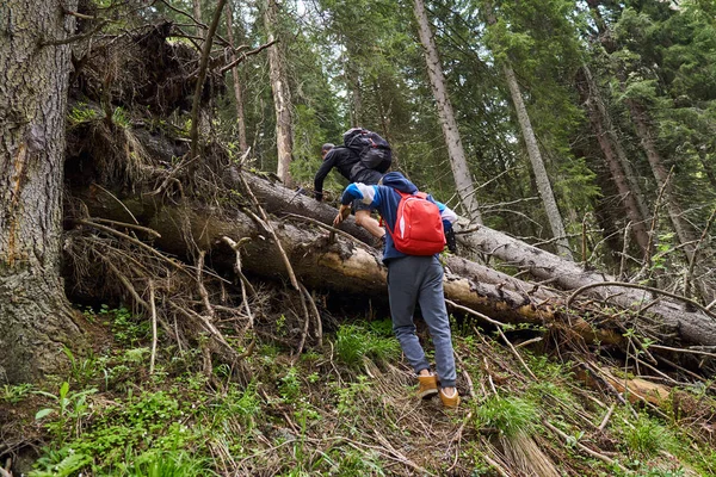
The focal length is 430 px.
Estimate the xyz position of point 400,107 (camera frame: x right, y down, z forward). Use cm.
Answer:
(156, -481, 1564)

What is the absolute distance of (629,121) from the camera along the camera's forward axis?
1697 centimetres

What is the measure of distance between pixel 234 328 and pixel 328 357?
3.04 feet

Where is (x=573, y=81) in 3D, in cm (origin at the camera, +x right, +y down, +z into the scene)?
(809, -589, 1596)

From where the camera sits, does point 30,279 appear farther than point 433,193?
No

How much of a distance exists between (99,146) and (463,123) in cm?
1339

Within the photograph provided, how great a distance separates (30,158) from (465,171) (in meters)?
9.79

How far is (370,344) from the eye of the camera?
4.21 meters

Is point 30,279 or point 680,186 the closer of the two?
point 30,279

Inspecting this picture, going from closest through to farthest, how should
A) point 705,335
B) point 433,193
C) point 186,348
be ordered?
1. point 186,348
2. point 705,335
3. point 433,193

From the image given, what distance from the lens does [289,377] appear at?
343 centimetres

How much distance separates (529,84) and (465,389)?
12353mm

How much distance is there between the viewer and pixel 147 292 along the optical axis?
12.4 ft

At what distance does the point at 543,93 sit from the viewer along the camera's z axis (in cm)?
1384

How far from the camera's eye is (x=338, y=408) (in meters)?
3.31

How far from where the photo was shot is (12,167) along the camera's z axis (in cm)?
280

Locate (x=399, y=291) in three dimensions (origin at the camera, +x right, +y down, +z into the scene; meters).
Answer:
(0.38, 0.49, 3.89)

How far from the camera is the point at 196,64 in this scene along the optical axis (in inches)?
192

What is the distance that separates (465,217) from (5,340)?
826 centimetres

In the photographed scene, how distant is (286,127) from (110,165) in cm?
646

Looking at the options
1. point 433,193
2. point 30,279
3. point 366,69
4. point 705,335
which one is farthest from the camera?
point 433,193

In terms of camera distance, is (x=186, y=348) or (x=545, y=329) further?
(x=545, y=329)

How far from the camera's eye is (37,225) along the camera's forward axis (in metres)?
2.87
